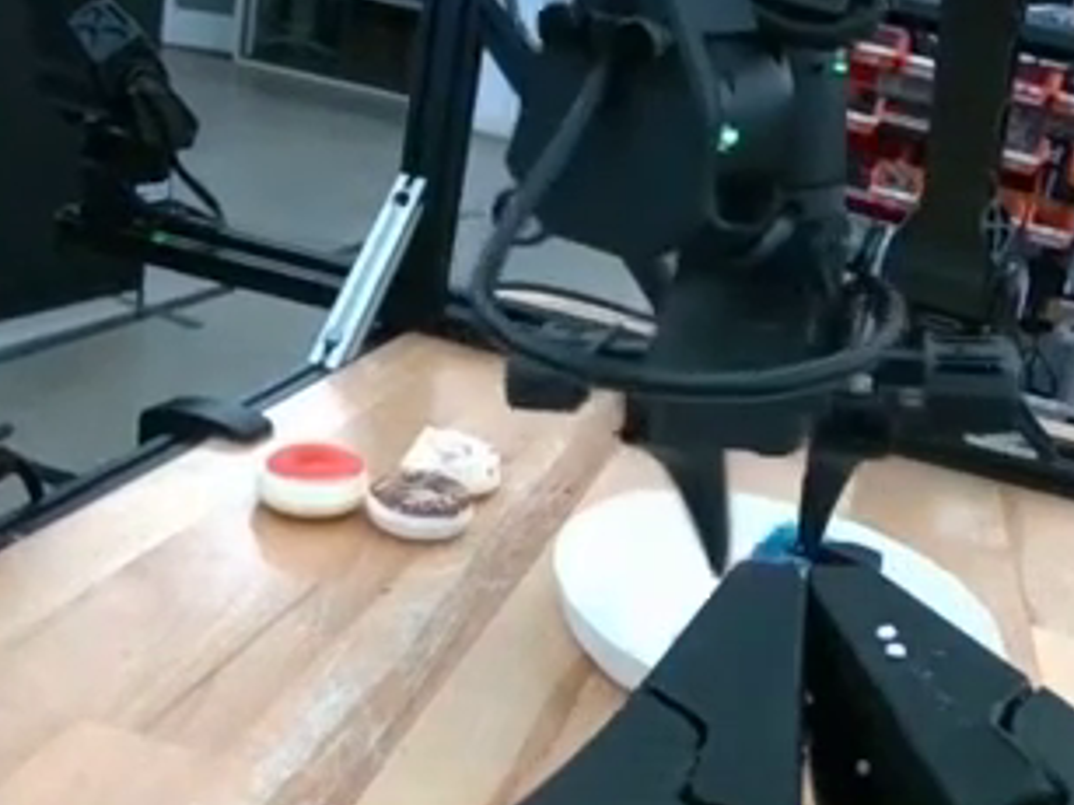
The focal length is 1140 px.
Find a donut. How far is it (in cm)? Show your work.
Pixel: (313, 474)
Endpoints: (260, 479), (365, 479)
Span in pixels = 365 − 260 = 105 px
Actual span ≈ 4.5 cm
Distance = focal length × actual span ÷ span in pixels = 1140 × 4.5 ÷ 105 = 48.9 cm
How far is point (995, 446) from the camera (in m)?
0.763
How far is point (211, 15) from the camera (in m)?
4.652
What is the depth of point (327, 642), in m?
0.424
